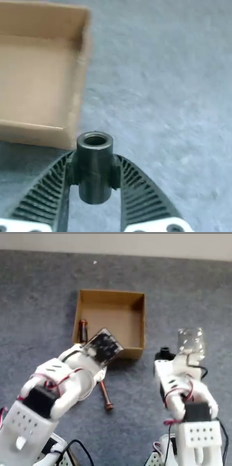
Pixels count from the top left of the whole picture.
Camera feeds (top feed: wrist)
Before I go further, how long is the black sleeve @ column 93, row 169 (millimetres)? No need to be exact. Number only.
41
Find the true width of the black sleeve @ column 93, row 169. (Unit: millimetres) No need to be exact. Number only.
19
